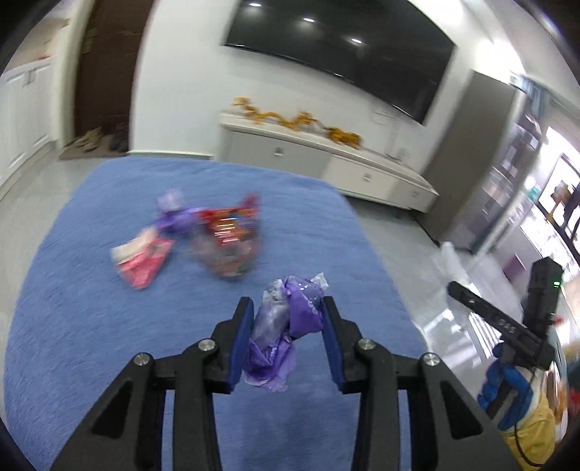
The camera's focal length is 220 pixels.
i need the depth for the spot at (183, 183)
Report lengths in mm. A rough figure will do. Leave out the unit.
375
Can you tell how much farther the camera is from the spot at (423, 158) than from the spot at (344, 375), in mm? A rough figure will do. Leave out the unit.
1635
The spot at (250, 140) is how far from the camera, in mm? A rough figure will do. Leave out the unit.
1037
